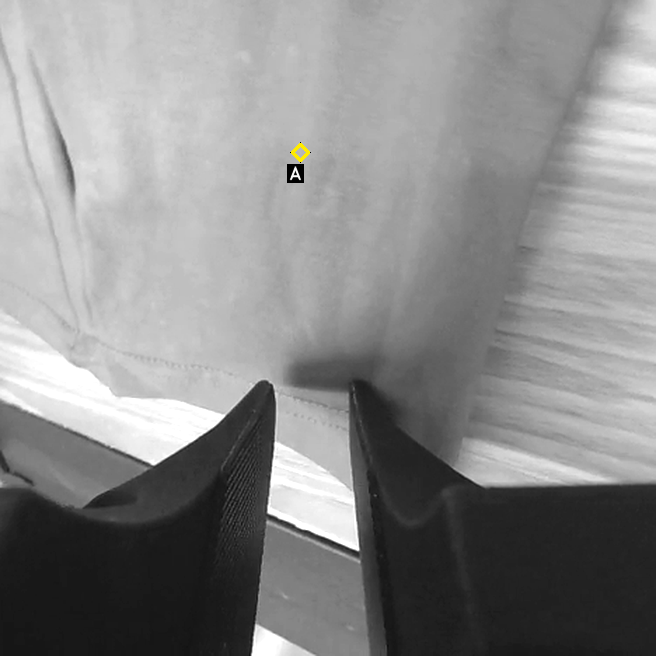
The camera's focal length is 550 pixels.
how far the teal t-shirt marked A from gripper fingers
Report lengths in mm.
66 millimetres
